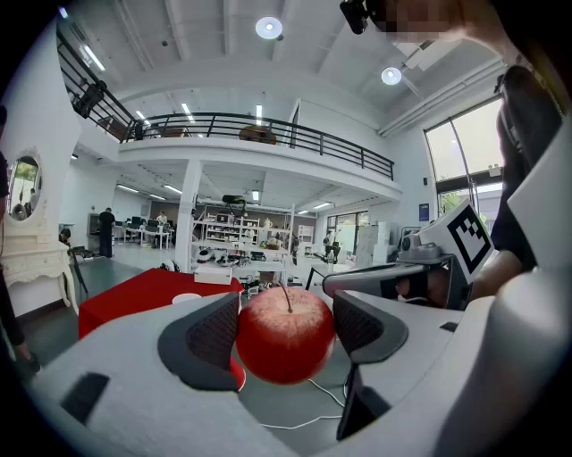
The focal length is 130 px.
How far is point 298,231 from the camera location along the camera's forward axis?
6.70 meters

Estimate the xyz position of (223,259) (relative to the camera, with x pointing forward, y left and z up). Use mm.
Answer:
(2442, 1207, -637)

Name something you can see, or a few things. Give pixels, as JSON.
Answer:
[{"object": "white plate", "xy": [185, 297]}, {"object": "red apple", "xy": [284, 335]}]

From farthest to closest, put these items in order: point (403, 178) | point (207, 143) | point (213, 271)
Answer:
point (403, 178) → point (207, 143) → point (213, 271)

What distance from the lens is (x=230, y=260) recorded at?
2476 millimetres

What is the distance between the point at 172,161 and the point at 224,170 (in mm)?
1366

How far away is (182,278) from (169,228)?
6.55m

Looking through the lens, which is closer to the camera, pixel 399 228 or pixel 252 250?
pixel 252 250

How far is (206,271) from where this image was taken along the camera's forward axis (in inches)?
32.10

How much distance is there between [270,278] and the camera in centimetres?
286.4

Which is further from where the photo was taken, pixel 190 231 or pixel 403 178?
pixel 403 178

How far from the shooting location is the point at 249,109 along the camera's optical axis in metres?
3.96

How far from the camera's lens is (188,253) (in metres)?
2.28

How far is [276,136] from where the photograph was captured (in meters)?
3.10

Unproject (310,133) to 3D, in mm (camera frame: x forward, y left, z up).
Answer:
(3046, -630, 2411)

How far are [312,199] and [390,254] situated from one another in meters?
3.39

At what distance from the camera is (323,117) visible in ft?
10.67

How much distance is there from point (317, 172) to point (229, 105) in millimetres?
4267
